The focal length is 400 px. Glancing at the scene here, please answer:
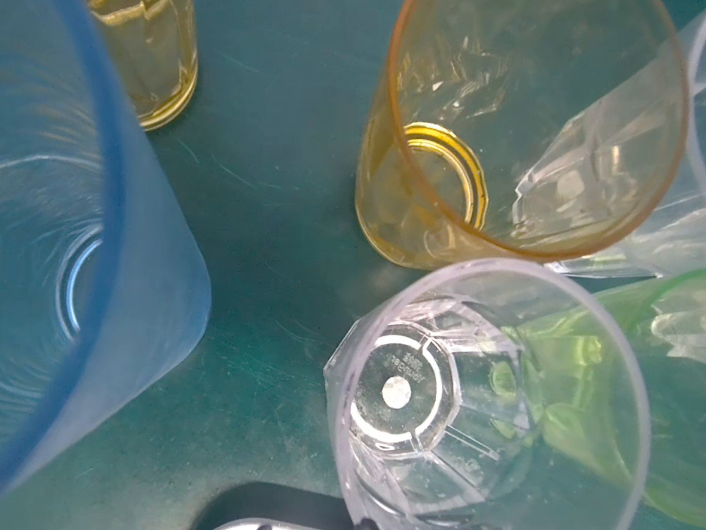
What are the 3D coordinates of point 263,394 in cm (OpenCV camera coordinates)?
(-4.2, 5.6, 17.5)

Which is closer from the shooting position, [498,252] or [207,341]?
[498,252]

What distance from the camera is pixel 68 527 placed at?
0.150 m

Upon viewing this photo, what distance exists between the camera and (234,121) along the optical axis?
0.619 ft

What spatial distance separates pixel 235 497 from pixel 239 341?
0.212ft

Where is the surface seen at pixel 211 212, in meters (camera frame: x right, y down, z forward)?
(-0.066, -0.021, 0.181)

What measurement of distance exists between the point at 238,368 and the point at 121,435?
0.056 metres

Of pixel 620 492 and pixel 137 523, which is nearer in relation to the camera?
pixel 620 492

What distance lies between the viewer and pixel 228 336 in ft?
0.575

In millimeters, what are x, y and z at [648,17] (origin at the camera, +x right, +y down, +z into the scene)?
(77, -61, 123)

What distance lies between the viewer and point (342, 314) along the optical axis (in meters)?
0.188

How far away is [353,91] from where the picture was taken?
0.667 ft

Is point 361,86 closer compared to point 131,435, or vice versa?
point 131,435

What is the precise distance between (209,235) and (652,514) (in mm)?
254

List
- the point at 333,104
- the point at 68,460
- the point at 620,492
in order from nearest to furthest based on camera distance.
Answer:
1. the point at 620,492
2. the point at 68,460
3. the point at 333,104

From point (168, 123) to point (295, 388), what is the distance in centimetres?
12.7

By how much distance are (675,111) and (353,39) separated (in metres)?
0.138

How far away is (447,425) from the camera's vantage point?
0.188m

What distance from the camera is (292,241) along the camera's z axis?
187 mm

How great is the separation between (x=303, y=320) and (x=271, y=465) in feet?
0.204

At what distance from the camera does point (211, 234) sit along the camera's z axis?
18.0 centimetres

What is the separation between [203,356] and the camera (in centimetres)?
17.2

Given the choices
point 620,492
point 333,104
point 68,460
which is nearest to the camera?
point 620,492
